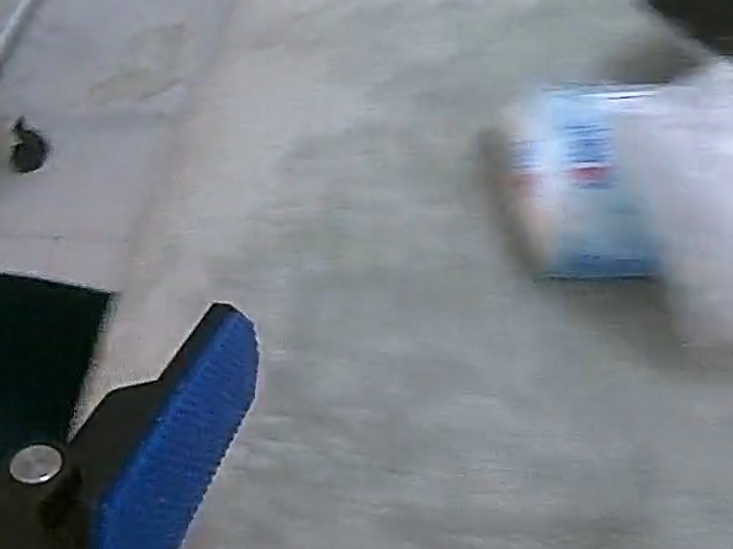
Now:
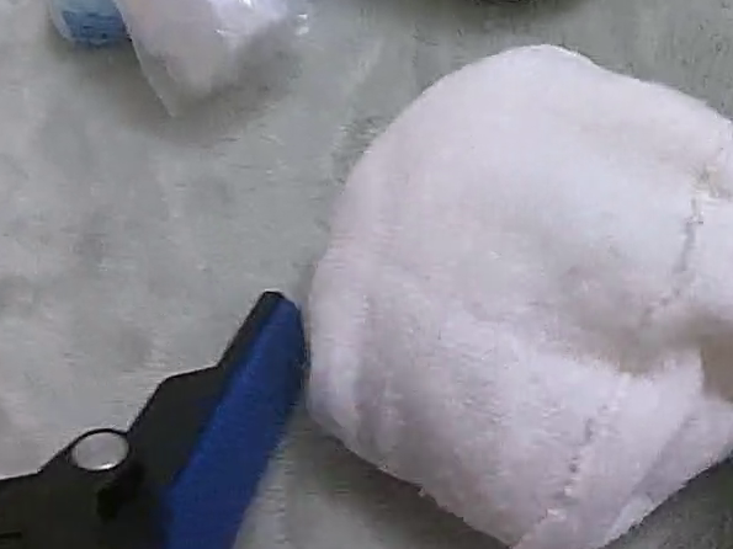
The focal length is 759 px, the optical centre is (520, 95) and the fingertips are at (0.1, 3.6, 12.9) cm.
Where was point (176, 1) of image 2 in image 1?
out of view
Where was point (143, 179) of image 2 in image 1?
[677, 421]
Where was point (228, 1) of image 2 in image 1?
out of view
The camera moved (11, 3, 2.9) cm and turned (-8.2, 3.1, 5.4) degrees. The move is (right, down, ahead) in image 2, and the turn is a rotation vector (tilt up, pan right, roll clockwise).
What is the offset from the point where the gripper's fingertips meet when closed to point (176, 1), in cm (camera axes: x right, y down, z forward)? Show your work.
Same point in image 1: out of view, so can't triangulate
Depth ≈ 13.5 cm
Right of the camera ≈ -6.6 cm
Down from the camera ≈ -1.8 cm
Offset = (right, down, depth) - fingertips = (-6.6, -1.8, 13.5) - (0.1, 3.6, 12.9) = (-6.7, -5.4, 0.6) cm
Is that point where the fingertips would close? no
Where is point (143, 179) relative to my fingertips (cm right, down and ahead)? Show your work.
Same point in image 1: (677, 421)
Lens distortion: too large to triangulate
Depth ≈ 14.0 cm
Right of the camera ≈ -7.7 cm
Down from the camera ≈ 1.7 cm
Offset = (right, down, depth) - fingertips = (-7.7, 1.7, 14.0) - (0.1, 3.6, 12.9) = (-7.8, -1.9, 1.1) cm
Is that point where the fingertips would close? no
